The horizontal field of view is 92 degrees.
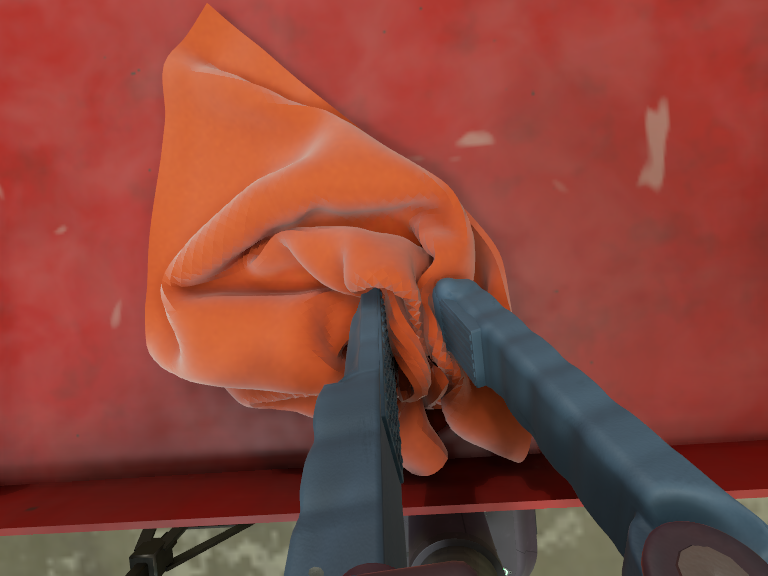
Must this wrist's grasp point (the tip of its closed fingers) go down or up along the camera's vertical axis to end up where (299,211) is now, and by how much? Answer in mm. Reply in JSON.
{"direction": "up", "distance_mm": 54}

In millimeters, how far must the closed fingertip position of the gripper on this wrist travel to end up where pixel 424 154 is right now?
99

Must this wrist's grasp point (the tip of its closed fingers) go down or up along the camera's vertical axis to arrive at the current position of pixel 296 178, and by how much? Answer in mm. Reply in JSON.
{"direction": "up", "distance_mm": 69}

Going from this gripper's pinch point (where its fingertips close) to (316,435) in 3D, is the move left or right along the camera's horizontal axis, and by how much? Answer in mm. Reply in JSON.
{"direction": "left", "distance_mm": 22}

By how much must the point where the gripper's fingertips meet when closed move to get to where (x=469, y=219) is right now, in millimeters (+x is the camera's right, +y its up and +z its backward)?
(46, 52, -3)

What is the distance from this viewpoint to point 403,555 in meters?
0.11

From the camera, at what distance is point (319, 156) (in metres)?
0.19

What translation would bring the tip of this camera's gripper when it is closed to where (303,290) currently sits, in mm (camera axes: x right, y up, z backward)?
(-50, 13, -19)

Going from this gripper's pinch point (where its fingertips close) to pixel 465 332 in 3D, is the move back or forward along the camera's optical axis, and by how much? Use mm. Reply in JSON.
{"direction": "back", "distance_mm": 51}

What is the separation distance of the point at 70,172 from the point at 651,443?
12.77 inches

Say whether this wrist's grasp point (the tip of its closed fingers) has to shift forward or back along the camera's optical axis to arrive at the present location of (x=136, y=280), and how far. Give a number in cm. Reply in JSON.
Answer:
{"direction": "forward", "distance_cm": 3.4}

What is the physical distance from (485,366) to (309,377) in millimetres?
86

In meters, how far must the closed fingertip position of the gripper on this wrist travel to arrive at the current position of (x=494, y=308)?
0.06

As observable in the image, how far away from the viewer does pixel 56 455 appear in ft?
0.80

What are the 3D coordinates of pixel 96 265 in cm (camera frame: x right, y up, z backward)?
(-18.5, 1.4, -23.8)

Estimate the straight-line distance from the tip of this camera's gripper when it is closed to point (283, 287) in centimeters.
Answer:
6.8

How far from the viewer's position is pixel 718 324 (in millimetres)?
216

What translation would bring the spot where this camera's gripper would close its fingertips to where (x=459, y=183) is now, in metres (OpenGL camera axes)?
(0.044, 0.077, -0.019)

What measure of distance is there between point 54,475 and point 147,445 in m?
0.07

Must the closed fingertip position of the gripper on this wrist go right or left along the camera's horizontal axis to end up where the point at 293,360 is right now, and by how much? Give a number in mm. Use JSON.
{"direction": "left", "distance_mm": 47}
